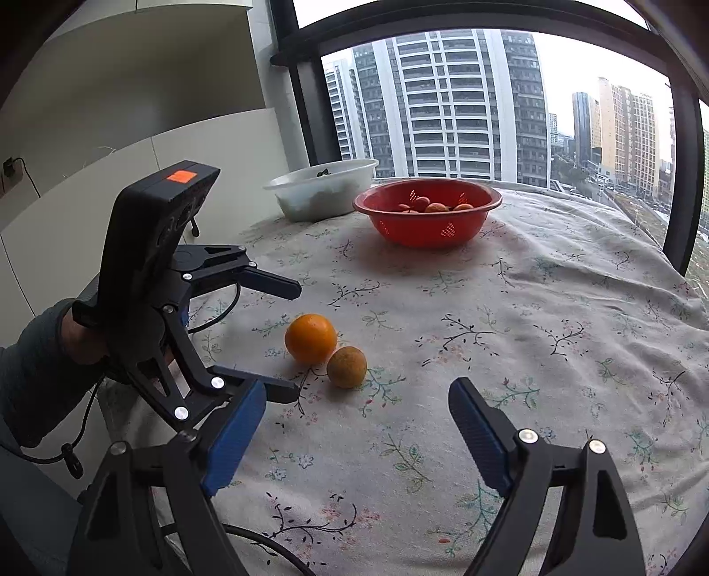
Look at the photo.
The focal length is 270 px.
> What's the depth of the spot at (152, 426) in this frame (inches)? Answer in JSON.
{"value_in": 6.2}
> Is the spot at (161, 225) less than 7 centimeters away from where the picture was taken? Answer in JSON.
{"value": false}
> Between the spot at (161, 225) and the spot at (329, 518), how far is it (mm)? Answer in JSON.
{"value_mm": 163}
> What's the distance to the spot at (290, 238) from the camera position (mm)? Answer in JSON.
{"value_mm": 427}
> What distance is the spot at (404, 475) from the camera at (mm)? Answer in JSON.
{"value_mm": 119}
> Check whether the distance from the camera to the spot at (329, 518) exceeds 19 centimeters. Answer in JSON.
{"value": false}
